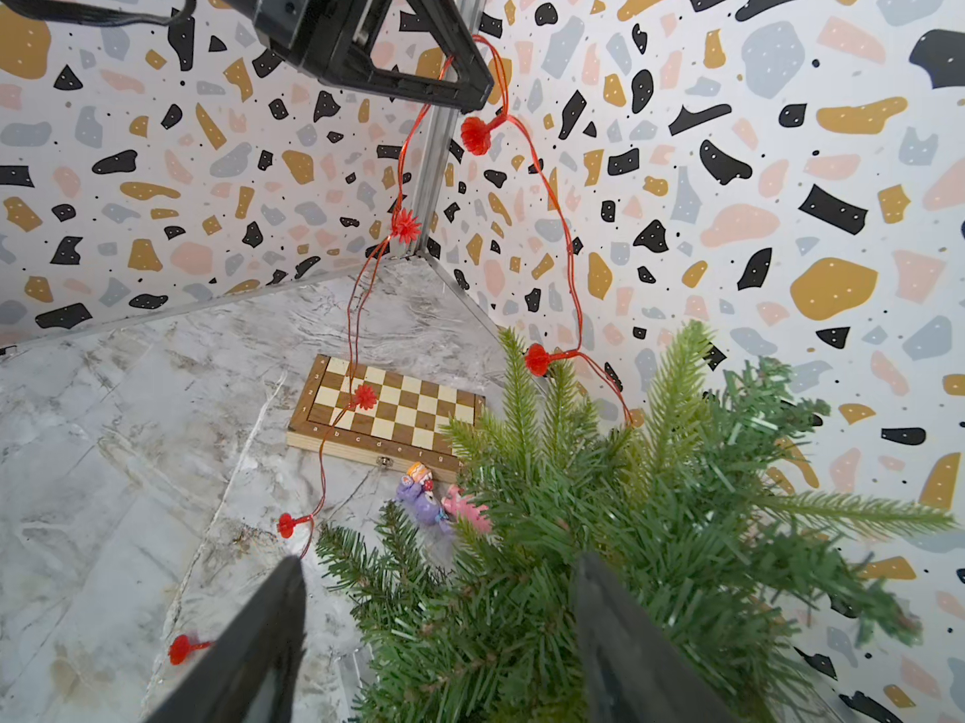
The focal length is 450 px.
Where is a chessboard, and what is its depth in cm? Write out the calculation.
Pixel: (395, 434)
Edge pixels: (374, 464), (397, 373)
Span in pixels = sqrt((397 - 374)**2 + (464 - 373)**2) = 94 px
True span ~ 12.1 cm
Distance from the camera = focal length * true span / span in pixels = 450 * 12.1 / 94 = 57.9 cm
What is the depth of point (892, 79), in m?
0.376
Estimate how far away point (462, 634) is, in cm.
20.3
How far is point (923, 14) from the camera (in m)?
0.355
